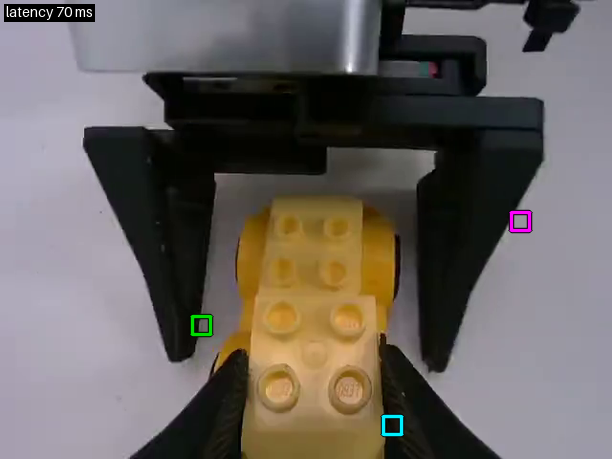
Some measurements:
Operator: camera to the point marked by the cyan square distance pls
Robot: Looks like 3.1 in.
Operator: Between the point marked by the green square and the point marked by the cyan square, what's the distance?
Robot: They're about 3.9 in apart.
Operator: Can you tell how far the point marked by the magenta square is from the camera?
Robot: It's roughly 6.6 in from the lens.
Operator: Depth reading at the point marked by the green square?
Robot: 6.0 in, roughly.
